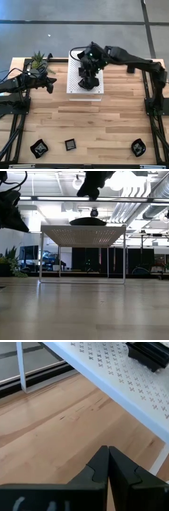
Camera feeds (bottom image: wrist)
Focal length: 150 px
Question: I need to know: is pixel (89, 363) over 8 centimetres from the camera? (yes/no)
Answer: Yes

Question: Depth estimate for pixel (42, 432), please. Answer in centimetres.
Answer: Roughly 28 centimetres from the viewpoint.

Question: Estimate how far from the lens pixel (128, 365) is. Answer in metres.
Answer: Pixel (128, 365) sits about 0.20 metres away.

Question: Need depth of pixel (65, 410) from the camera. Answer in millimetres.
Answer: I'd say 327 millimetres.

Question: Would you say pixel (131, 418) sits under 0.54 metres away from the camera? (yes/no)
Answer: Yes

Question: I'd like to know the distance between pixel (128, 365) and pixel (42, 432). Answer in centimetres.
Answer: Roughly 18 centimetres.

